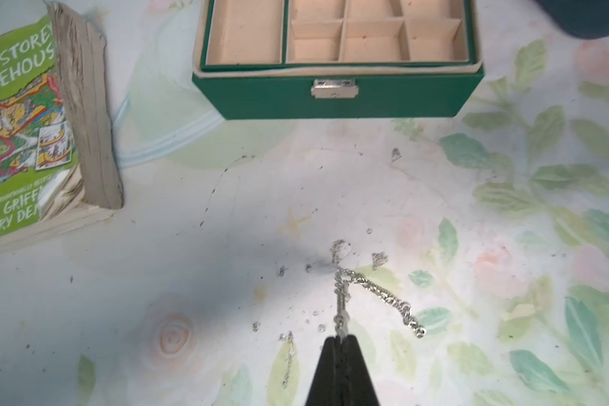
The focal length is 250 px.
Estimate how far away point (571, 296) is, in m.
0.213
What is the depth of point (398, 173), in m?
0.239
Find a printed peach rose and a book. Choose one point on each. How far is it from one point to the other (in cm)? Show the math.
Printed peach rose: pixel (593, 268), depth ~ 21.7 cm
Book: pixel (54, 182), depth ~ 20.6 cm
Offset in the image plane ~ 45.7 cm
Depth offset = 21.7 - 20.6 = 1.1 cm
Distance = sqrt(offset in the image plane**2 + depth offset**2) = sqrt(45.7**2 + 1.1**2) = 45.7 cm
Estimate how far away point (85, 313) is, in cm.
22.6
